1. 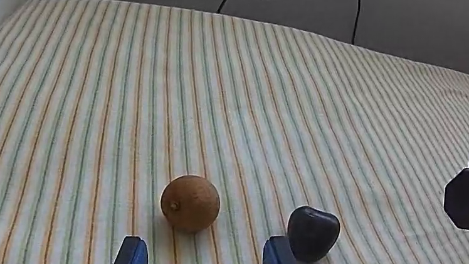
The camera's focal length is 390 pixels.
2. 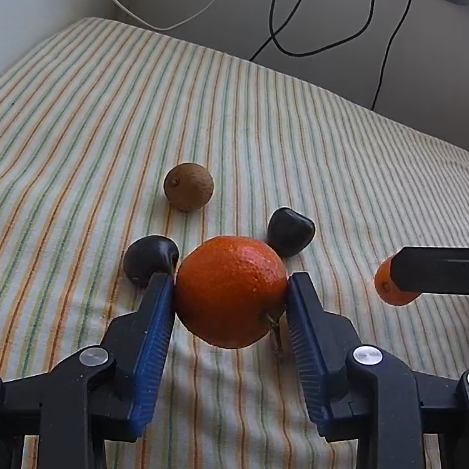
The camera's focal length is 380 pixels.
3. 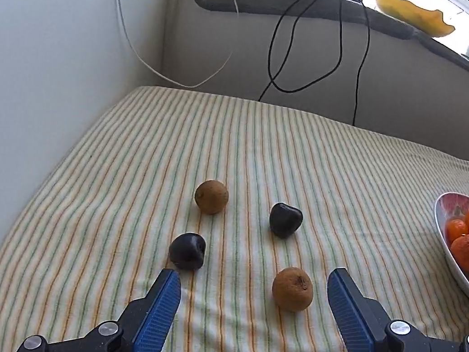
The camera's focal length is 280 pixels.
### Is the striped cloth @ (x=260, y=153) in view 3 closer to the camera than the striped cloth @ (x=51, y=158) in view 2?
no

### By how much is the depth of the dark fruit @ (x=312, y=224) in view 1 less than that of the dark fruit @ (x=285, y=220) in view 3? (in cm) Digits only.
3.6

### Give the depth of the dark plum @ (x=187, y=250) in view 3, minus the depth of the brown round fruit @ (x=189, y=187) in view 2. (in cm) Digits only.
-2.7

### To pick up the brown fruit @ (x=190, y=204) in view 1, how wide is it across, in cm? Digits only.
2.5

